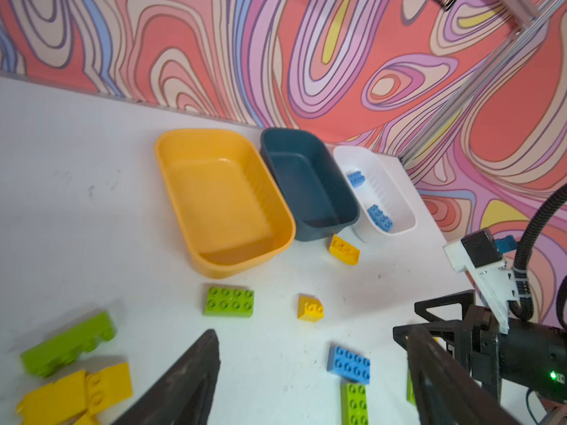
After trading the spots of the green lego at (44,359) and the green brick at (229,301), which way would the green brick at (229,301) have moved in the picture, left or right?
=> left
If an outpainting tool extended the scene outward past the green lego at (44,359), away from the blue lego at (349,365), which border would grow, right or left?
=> left
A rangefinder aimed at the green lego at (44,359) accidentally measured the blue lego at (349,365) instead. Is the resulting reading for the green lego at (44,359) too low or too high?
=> too high
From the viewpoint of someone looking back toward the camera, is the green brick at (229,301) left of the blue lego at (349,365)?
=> no
